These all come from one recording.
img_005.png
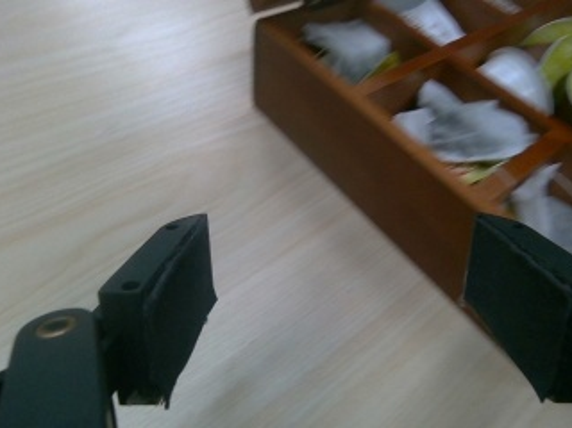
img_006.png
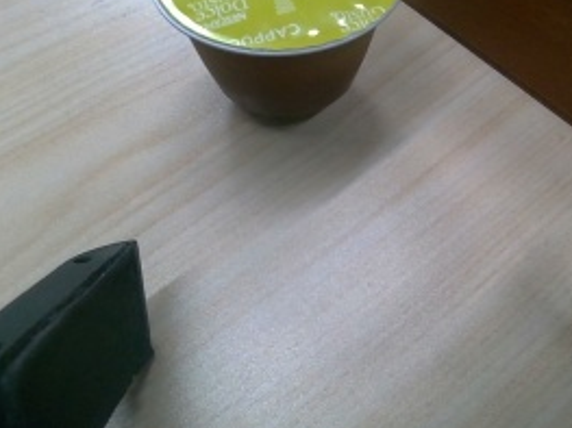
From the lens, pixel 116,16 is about 151 mm away.
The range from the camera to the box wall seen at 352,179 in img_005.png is 180 mm.
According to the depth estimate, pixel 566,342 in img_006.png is 95 mm from the camera.
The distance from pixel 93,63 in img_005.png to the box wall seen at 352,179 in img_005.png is 172 mm.
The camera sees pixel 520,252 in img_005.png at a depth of 70 mm.
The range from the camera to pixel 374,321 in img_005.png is 158 mm.
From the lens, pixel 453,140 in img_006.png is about 122 mm away.
